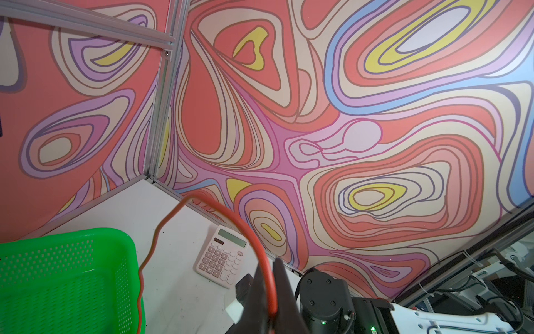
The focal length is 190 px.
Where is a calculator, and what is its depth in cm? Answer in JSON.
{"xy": [217, 266], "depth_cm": 54.4}
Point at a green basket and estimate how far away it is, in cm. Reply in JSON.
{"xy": [69, 279], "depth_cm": 39.9}
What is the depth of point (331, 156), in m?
0.54
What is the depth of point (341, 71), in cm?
46.0
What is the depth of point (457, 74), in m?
0.41
